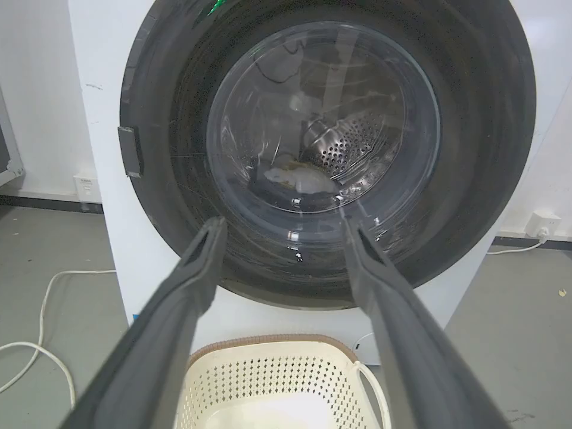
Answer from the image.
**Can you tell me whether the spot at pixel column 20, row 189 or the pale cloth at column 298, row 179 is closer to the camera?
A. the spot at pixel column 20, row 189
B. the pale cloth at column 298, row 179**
B. the pale cloth at column 298, row 179

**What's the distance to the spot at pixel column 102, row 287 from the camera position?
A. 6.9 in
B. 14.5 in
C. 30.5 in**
C. 30.5 in

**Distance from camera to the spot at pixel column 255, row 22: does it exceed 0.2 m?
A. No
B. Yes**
B. Yes

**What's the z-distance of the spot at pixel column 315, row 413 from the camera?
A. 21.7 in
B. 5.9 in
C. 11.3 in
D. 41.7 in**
A. 21.7 in

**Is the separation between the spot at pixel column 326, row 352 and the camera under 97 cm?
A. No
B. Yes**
B. Yes

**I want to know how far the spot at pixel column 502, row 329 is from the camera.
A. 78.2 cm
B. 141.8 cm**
A. 78.2 cm

